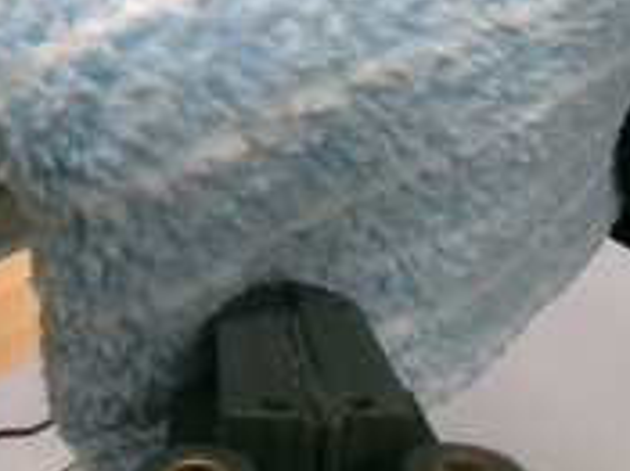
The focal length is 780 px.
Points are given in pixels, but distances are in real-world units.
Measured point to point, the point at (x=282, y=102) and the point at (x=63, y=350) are 1.6 in apart.
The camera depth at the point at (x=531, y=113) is 4.5 in.
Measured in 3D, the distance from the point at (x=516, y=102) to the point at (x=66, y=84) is 2.4 in.
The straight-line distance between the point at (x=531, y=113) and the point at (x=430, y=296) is 1.2 in.
